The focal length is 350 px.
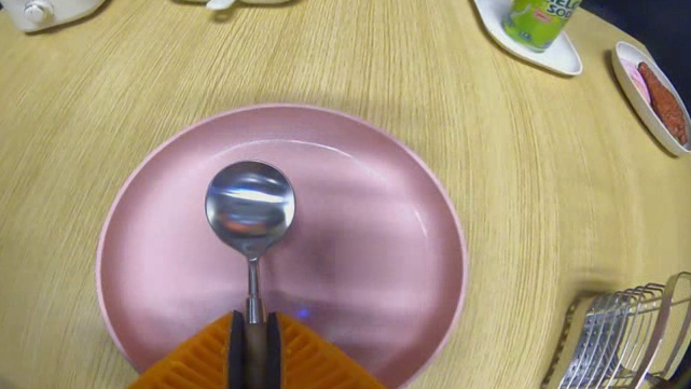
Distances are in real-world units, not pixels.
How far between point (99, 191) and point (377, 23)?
0.991 ft

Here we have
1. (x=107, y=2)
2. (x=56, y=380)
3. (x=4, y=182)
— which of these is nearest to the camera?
(x=56, y=380)

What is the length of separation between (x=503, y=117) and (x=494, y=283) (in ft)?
0.517

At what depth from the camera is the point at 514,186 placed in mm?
252

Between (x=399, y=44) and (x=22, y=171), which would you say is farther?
(x=399, y=44)

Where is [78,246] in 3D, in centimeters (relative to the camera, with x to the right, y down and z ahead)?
(-17.1, 4.3, 18.1)

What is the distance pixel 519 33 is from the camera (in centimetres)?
32.0

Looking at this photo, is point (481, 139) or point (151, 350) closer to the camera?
point (151, 350)

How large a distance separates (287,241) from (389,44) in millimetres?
225

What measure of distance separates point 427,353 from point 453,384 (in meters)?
0.049

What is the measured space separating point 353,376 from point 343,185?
140 millimetres

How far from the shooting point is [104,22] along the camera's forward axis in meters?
0.266

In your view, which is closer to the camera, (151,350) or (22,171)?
(151,350)

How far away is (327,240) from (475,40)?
289mm

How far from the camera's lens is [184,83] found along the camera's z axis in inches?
9.67

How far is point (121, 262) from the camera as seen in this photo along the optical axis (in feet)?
0.536

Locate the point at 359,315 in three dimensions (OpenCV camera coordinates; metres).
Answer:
(0.011, 0.078, 0.190)

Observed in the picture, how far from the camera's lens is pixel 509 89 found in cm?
29.8

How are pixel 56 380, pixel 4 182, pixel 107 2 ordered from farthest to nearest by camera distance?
1. pixel 107 2
2. pixel 4 182
3. pixel 56 380

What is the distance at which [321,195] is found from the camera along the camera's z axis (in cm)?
21.6

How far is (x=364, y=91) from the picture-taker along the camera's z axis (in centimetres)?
26.8

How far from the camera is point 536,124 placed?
285 millimetres

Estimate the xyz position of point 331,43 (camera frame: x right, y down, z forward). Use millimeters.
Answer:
(-6, -152, 287)
